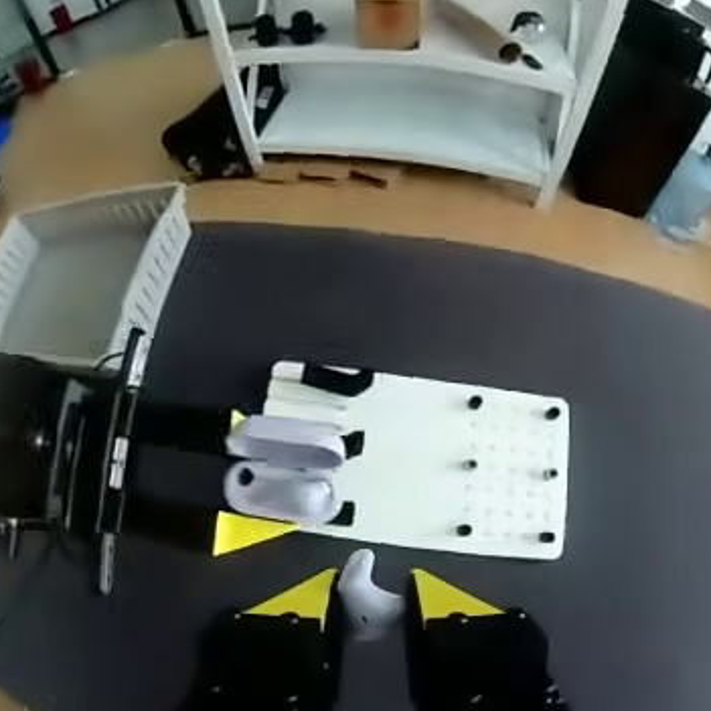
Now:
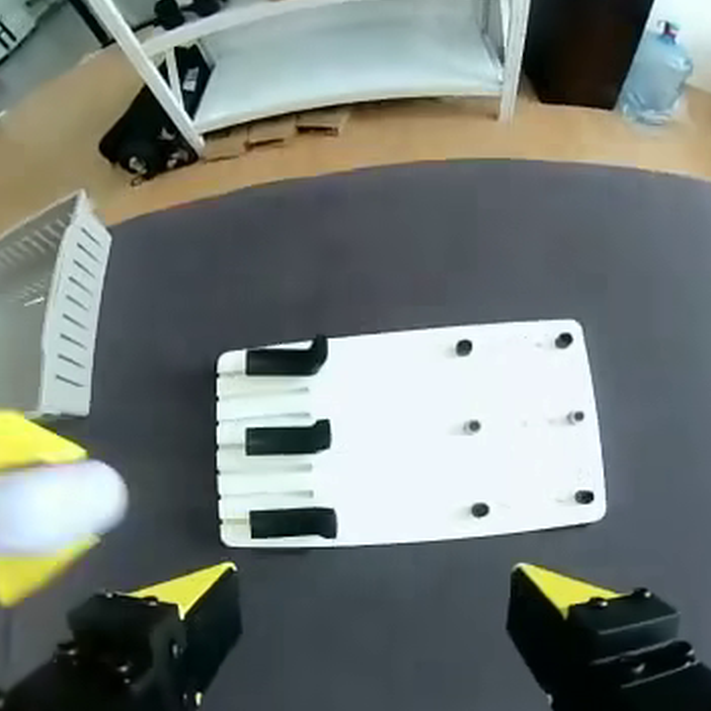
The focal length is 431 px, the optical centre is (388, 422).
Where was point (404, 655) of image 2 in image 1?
[378, 641]
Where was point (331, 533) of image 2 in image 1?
[348, 521]
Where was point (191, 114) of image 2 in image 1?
[257, 131]
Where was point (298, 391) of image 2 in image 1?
[338, 407]
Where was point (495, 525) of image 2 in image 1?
[472, 545]
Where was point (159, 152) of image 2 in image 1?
[217, 159]
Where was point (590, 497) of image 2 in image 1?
[551, 538]
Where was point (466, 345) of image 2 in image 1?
[477, 401]
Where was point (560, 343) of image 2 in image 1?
[549, 415]
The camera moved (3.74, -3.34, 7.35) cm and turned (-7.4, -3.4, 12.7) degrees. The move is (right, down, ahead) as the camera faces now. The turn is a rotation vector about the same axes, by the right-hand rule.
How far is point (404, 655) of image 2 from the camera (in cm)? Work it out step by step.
Same point in image 1: (378, 641)
Lens distortion: too large to triangulate
Depth: about 29.1 cm
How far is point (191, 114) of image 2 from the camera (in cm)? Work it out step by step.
Same point in image 1: (257, 131)
Lens distortion: too large to triangulate
Depth: about 113.1 cm
